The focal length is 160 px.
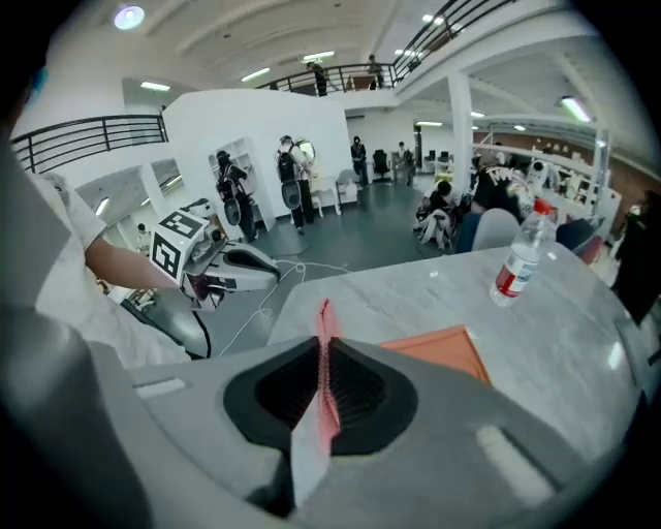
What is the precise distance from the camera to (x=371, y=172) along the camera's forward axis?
4.313 metres

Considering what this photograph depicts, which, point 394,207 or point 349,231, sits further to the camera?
point 394,207

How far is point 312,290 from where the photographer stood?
0.408 m

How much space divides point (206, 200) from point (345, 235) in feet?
10.271

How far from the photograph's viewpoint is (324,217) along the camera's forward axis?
9.876ft

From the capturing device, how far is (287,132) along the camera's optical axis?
2.490 metres

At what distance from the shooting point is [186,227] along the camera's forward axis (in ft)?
0.583

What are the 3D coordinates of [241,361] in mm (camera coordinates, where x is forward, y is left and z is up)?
(59, 39, -46)

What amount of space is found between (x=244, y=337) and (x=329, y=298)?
1.236 metres

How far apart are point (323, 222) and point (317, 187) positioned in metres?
0.729

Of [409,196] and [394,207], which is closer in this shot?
[394,207]

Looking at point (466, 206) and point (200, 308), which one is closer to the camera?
point (200, 308)

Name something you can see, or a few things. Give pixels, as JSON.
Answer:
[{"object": "fabric", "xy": [324, 383]}]

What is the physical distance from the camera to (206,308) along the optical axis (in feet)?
0.753

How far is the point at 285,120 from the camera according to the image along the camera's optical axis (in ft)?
7.722

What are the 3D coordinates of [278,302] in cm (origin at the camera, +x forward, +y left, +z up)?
(145.4, 46.2, -40.9)

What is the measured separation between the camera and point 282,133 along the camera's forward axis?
2.488 meters

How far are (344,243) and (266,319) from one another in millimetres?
1345
